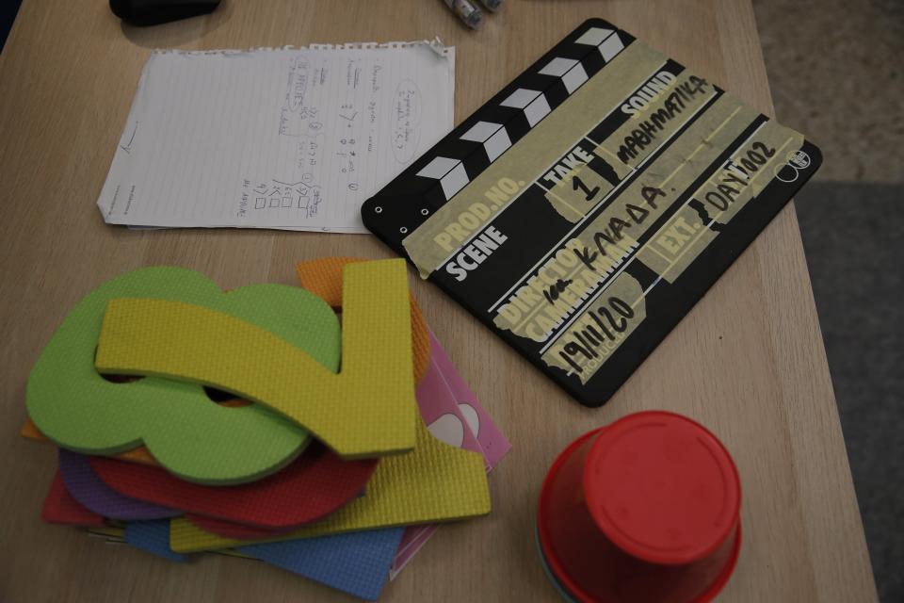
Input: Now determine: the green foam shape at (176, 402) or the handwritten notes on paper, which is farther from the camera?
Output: For the green foam shape at (176, 402) versus the handwritten notes on paper, the deeper object is the handwritten notes on paper.
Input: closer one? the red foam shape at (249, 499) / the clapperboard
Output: Of the red foam shape at (249, 499) and the clapperboard, nearest the camera position is the red foam shape.
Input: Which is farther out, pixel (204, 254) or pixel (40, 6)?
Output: Checking pixel (204, 254) against pixel (40, 6), the farther from the camera turns out to be pixel (40, 6).
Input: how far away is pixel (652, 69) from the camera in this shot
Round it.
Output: From the viewpoint of this photo, pixel (652, 69) is 40 in away.
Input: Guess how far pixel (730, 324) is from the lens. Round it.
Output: From the viewpoint of this photo, pixel (730, 324) is 35 in away.
